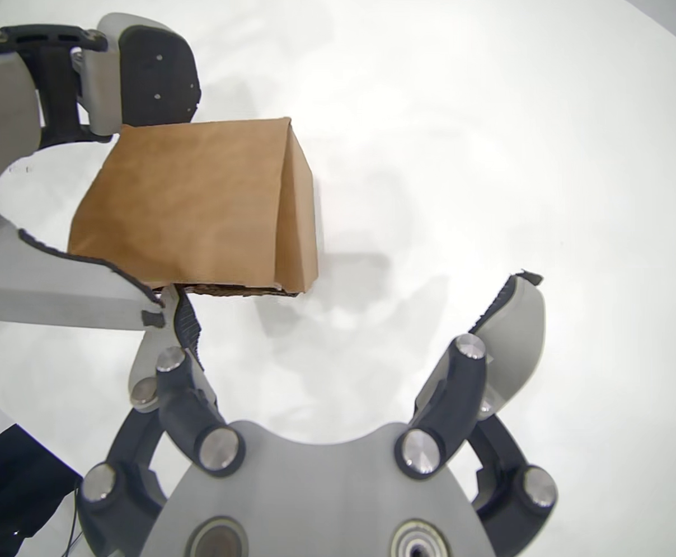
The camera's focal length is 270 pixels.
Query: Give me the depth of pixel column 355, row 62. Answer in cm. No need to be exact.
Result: Around 18 cm
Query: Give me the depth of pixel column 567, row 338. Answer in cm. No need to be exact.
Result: Around 20 cm
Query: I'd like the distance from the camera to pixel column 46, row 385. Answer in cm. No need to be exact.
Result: Around 24 cm
